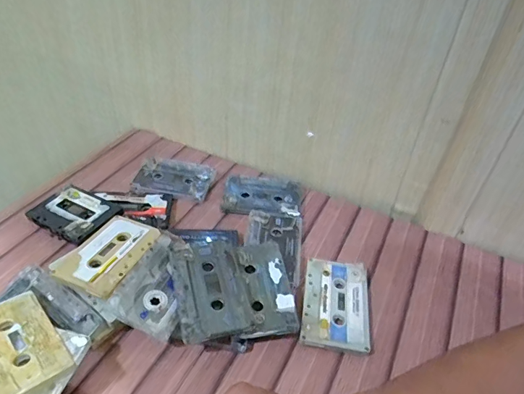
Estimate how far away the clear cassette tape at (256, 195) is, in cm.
52.0
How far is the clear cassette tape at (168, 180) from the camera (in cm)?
53.8
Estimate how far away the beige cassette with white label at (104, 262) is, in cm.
41.1
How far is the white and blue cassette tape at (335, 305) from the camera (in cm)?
40.6
